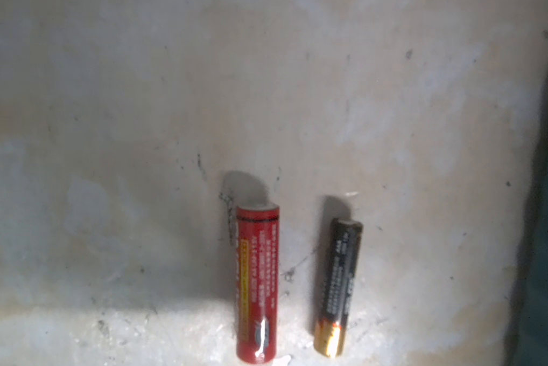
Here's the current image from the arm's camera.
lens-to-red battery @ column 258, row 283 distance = 10.9 centimetres
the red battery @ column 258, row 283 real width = 1.2 centimetres
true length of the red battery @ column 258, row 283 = 4.6 centimetres
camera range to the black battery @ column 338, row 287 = 11.5 centimetres
